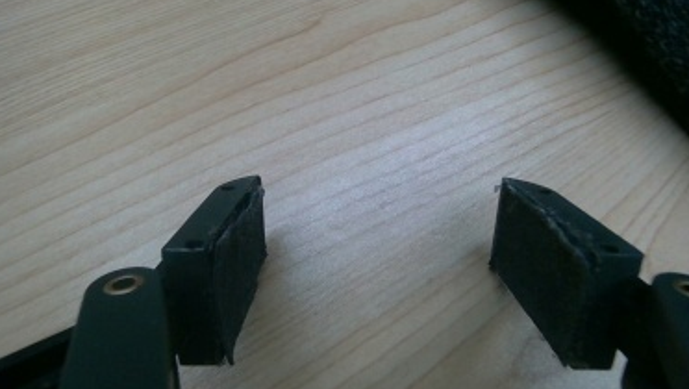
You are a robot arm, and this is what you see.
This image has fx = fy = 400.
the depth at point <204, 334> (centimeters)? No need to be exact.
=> 7 cm
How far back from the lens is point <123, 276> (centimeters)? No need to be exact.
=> 7 cm
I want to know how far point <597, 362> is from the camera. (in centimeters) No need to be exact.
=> 8 cm
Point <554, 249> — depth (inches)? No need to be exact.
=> 3 in
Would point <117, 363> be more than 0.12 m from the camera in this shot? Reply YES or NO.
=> NO
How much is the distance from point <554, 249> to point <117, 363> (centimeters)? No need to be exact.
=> 8 cm
